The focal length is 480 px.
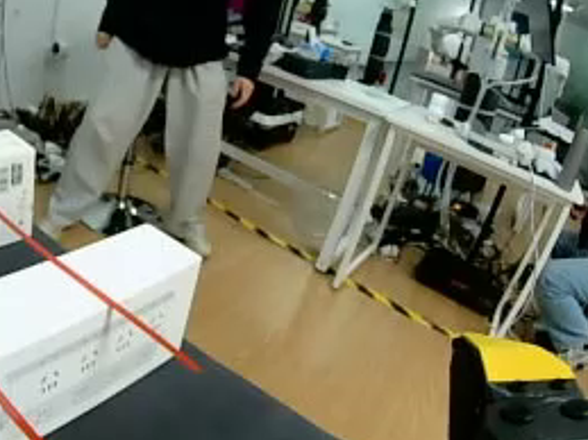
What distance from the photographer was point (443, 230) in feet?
8.741

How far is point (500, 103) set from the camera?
268.7 cm

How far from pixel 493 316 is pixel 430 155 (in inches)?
55.92

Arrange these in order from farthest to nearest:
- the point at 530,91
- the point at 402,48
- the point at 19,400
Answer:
the point at 402,48 → the point at 530,91 → the point at 19,400

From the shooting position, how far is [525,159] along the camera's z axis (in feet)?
4.968

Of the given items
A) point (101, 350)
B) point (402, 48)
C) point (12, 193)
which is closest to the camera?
point (101, 350)

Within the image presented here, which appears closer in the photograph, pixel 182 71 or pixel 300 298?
pixel 182 71

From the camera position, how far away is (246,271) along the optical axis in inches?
75.99

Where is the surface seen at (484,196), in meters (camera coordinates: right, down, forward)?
(1.379, -0.120, 3.257)

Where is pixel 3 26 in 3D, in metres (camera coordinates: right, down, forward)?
(-1.625, -1.077, 2.183)

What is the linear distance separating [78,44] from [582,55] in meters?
5.244

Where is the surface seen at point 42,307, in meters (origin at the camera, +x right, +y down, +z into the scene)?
(-0.149, 0.059, 0.261)

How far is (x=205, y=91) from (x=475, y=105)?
5.705ft

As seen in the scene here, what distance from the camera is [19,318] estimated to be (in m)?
0.245

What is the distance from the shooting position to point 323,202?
2.712 meters

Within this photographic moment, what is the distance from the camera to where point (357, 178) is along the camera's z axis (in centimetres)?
187.7

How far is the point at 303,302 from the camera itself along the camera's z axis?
1850 mm

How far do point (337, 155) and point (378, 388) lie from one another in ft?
7.635

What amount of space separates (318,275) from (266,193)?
29.09 inches

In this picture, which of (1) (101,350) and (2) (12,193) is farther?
(2) (12,193)

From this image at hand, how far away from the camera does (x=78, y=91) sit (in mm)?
2905

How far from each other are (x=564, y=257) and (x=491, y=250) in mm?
767

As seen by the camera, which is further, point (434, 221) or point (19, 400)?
point (434, 221)
